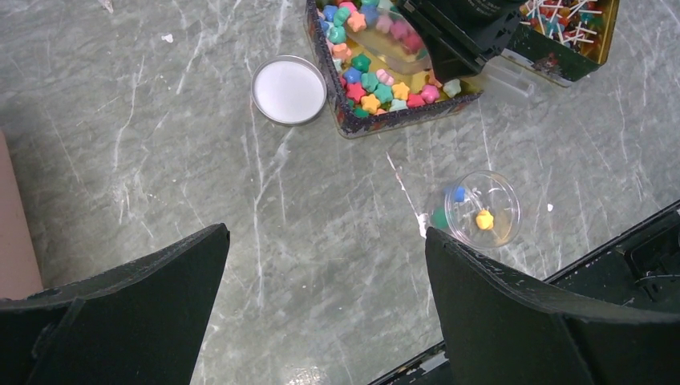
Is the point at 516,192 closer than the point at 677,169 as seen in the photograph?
Yes

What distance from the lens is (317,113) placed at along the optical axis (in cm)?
40.2

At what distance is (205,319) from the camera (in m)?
0.127

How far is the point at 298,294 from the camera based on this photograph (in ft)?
1.175

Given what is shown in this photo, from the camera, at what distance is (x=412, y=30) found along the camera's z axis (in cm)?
42.4

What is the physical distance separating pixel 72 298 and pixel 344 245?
31.5cm

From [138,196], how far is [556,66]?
53.2 centimetres

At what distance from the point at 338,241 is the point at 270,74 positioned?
208 mm

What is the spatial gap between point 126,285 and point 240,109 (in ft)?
1.092

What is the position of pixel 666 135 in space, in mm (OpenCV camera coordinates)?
(479, -87, 501)

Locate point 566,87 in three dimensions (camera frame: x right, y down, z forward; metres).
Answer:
(0.321, -0.151, 0.483)

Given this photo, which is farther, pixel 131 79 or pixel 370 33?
pixel 370 33

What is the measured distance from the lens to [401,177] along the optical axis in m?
0.407

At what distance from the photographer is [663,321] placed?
0.042m

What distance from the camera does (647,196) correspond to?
1.544 feet

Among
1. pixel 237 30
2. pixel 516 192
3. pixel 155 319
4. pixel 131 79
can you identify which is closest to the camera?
pixel 155 319

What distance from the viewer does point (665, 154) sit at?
493 mm

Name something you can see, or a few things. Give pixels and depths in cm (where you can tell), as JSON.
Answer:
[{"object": "table", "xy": [200, 200], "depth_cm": 35.9}, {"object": "gold tin", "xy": [401, 119], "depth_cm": 39.2}, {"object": "clear jar", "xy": [497, 200]}]
